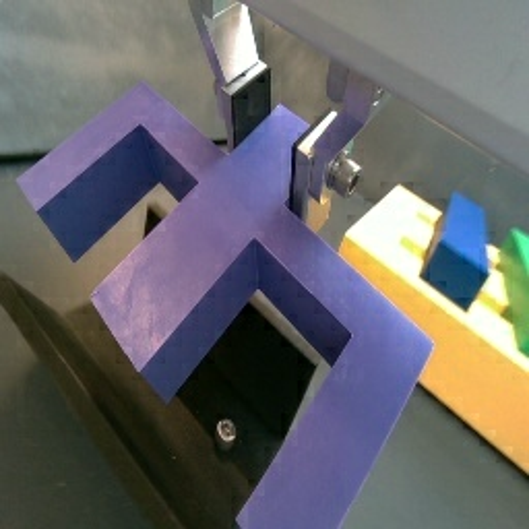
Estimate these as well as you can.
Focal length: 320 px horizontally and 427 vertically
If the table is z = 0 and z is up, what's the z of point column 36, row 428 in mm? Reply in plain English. Point column 36, row 428 is 0 millimeters above the table.
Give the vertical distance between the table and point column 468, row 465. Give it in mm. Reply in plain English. Measured up from the table, point column 468, row 465 is at 0 millimeters.
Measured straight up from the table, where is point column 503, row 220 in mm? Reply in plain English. Measured up from the table, point column 503, row 220 is at 70 millimeters.
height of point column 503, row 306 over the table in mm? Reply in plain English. Point column 503, row 306 is 51 millimeters above the table.
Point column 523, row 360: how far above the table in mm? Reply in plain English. Point column 523, row 360 is 54 millimeters above the table.
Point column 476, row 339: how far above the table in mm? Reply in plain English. Relative to the table, the height of point column 476, row 339 is 49 millimeters.
